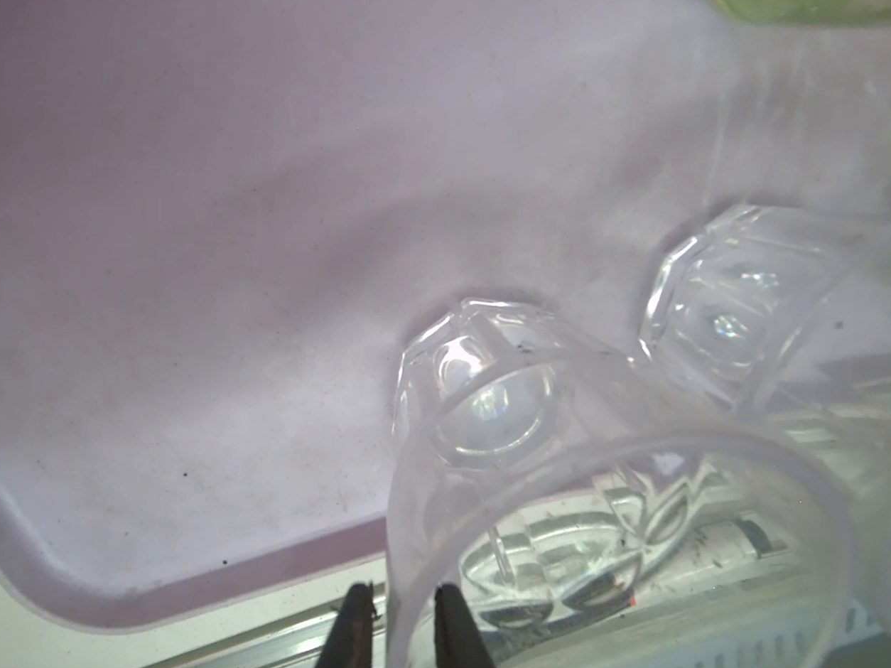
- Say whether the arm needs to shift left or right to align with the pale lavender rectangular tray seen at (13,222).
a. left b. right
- a. left
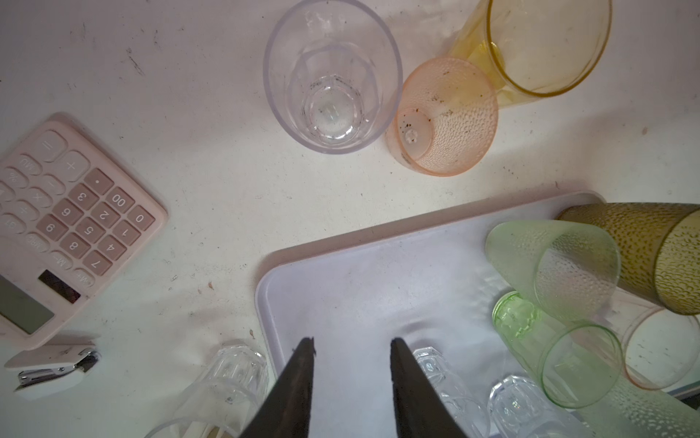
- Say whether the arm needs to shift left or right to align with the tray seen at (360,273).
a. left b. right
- b. right
